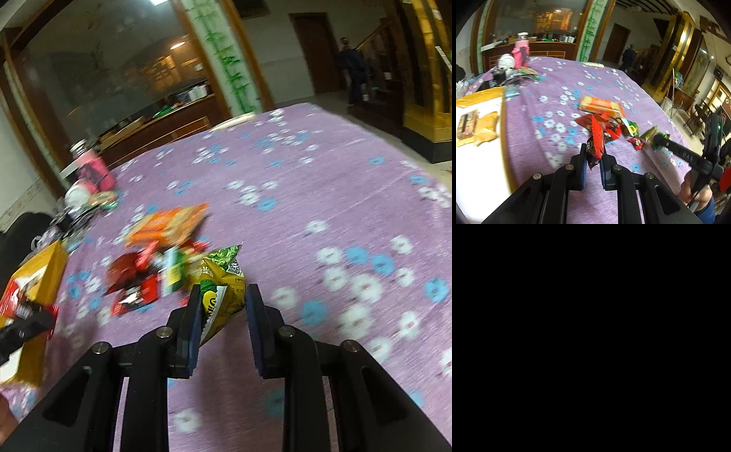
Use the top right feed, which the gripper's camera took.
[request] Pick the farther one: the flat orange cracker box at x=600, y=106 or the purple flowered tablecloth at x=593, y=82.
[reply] the purple flowered tablecloth
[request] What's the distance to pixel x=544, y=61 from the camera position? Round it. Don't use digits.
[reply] forty-nine centimetres
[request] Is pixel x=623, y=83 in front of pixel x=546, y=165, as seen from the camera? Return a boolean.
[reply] false
